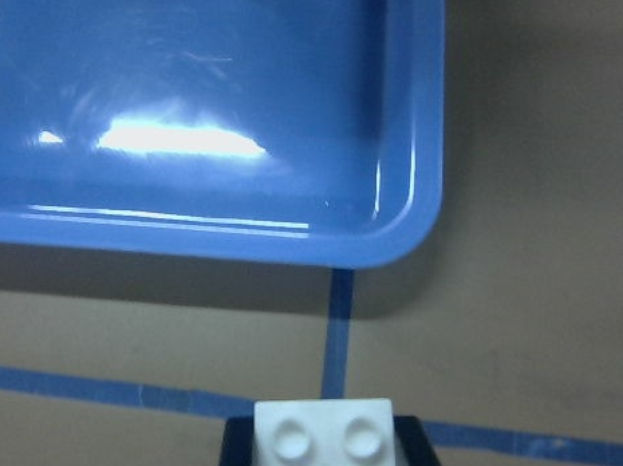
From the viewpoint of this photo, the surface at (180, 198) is 289 mm away.
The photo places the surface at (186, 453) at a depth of 253 mm.
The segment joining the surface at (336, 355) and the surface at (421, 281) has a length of 49 mm.
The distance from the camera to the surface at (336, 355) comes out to 264 mm.
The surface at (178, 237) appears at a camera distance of 252 mm.
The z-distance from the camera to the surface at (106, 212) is 287 mm.
